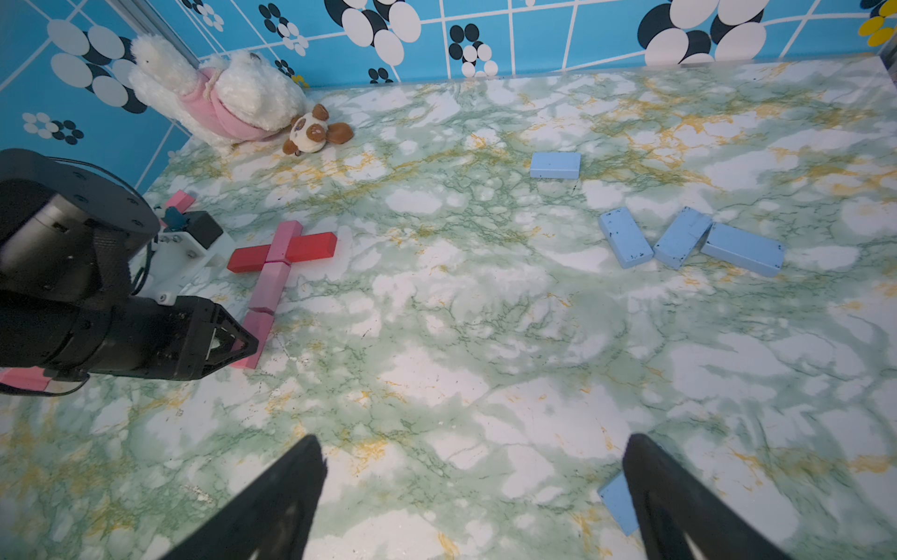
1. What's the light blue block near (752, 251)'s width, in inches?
about 1.3in
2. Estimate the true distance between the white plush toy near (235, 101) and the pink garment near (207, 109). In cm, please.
about 5.6cm
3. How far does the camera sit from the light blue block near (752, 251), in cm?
about 29.6cm
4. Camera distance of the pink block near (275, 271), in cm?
about 40.3cm
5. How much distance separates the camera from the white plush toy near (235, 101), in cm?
about 46.4cm
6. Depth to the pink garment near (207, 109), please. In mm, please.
about 479mm
